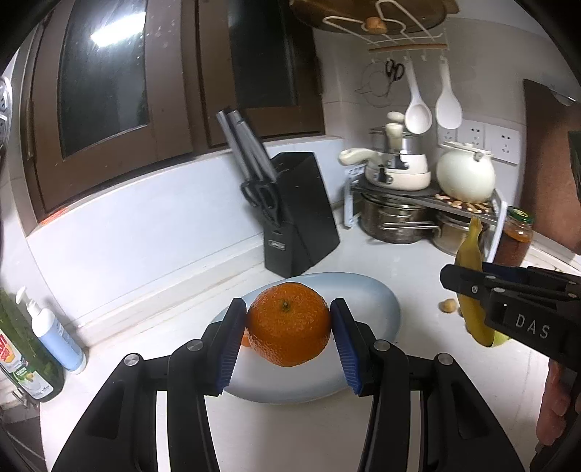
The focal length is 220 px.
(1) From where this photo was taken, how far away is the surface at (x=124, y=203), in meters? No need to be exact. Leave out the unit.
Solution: 0.29
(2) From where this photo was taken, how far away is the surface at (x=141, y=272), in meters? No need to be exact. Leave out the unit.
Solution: 0.35
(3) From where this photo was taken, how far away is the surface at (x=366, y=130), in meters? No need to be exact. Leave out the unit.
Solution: 0.57
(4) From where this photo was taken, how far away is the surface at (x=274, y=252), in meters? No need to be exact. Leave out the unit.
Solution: 0.44
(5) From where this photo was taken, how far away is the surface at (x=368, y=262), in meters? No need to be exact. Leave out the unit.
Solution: 0.46
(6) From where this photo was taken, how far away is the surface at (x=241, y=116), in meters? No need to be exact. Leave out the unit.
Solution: 0.27
